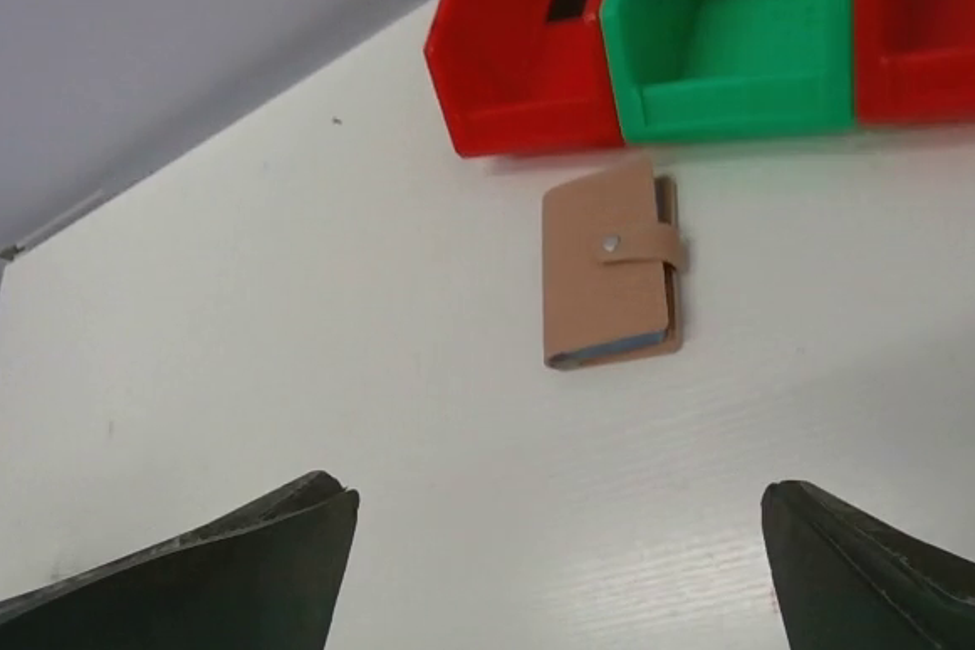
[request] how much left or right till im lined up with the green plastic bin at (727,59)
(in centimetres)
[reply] Right by 9.3 cm
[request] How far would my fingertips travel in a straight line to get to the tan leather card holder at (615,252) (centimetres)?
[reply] About 25.2 cm
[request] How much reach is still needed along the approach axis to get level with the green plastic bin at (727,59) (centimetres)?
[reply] About 32.7 cm
